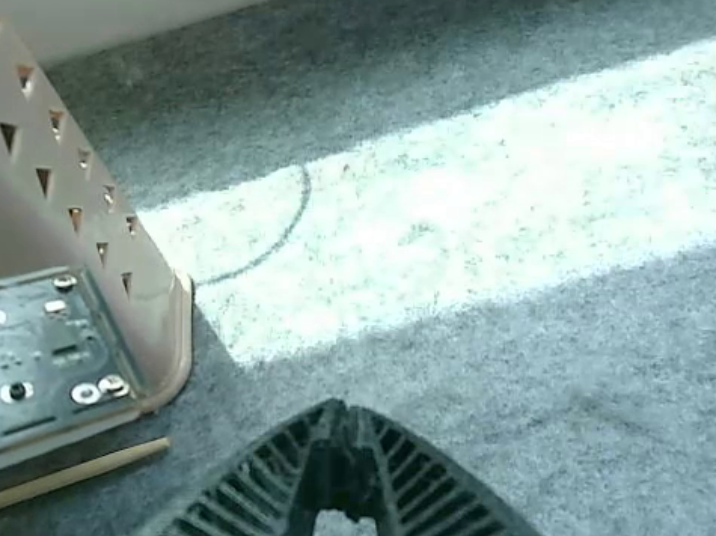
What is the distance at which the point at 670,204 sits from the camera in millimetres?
265

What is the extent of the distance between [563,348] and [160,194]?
0.660ft

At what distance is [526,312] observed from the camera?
247 millimetres

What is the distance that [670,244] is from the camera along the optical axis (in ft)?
0.83

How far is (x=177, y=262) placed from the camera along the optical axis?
0.982 ft

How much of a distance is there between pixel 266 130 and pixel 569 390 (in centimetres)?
20.1

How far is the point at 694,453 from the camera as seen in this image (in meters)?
0.20

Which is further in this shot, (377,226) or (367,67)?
(367,67)

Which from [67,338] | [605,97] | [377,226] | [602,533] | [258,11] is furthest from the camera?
[258,11]

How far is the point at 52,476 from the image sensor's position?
240 millimetres

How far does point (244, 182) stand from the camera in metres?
0.32

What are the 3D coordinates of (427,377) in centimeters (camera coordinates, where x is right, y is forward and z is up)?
(2.5, 23.8, -3.9)

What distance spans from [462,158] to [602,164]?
0.197 ft

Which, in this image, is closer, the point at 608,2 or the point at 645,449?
the point at 645,449

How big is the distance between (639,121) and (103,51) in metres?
0.31

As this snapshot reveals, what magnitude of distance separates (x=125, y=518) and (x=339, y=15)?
0.956 ft

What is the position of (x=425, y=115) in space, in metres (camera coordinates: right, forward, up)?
(0.033, 0.327, 0.073)

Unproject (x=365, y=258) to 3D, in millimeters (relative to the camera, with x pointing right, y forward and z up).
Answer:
(3, 279, 4)

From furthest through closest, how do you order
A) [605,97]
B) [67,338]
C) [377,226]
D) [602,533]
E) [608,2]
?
[608,2] → [605,97] → [377,226] → [602,533] → [67,338]

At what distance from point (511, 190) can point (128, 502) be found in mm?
189

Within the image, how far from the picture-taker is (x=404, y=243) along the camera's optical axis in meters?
0.28

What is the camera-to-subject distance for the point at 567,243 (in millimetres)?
263
